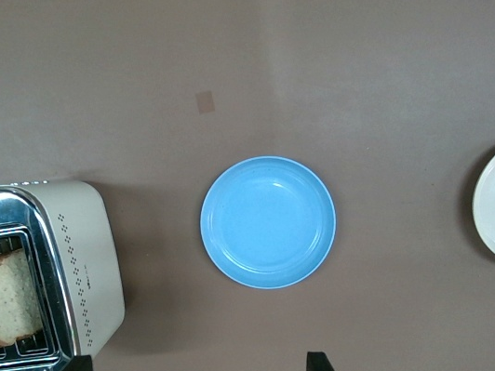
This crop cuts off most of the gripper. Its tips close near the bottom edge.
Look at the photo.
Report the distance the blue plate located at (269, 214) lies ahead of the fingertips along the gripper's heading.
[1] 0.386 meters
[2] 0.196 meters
1

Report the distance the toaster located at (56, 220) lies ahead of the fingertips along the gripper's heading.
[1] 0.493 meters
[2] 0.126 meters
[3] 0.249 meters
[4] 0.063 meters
3

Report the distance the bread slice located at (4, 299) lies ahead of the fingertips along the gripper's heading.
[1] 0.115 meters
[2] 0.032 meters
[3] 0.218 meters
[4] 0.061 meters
3

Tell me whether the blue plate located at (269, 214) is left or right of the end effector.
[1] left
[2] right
2

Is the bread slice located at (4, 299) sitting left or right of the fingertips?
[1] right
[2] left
2

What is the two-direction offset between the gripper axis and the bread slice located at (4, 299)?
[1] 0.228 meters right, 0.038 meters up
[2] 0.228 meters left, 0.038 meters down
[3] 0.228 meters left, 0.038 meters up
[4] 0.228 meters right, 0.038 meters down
2

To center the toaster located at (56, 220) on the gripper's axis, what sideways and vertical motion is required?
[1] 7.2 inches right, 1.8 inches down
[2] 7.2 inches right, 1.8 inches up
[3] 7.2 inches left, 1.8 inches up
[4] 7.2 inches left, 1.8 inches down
3

